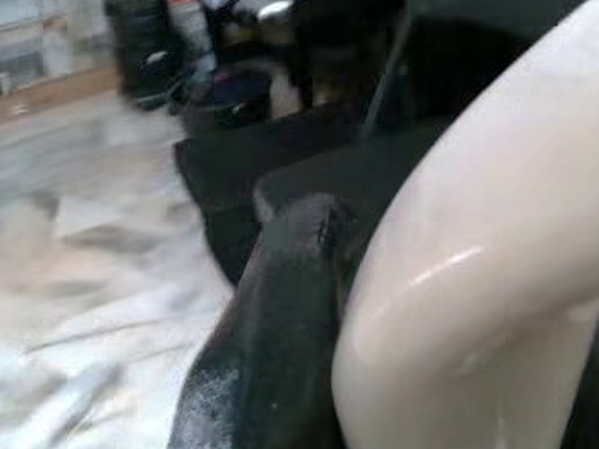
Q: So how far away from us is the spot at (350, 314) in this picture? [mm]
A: 64 mm
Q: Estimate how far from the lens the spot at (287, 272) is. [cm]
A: 6.9 cm
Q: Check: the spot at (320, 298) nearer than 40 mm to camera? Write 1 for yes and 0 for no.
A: 0
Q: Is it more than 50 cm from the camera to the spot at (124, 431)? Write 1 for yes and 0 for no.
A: 1
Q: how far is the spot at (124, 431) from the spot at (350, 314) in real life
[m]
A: 1.106 m
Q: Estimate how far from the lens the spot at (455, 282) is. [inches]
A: 2.4 in
